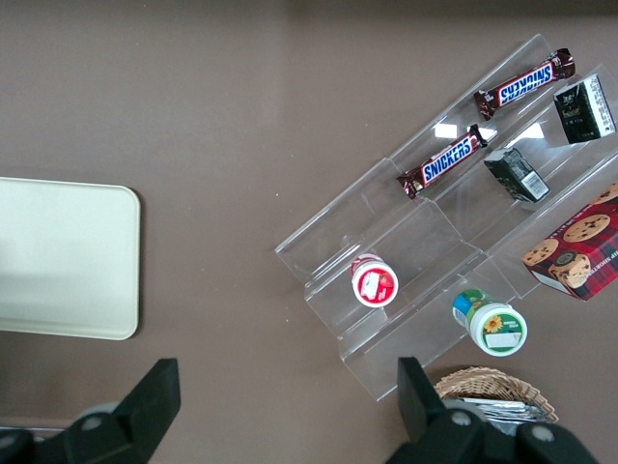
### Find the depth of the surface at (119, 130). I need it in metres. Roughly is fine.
0.61 m, roughly.

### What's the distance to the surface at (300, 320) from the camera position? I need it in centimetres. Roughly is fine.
The camera is 63 cm from the surface at (300, 320).

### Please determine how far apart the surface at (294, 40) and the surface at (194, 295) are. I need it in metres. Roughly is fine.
They're about 0.43 m apart.

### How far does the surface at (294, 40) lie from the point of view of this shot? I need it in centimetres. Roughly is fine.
The depth is 57 cm.

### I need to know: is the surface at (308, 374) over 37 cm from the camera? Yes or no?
yes

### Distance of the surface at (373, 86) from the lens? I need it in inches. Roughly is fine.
It's about 23 in away.

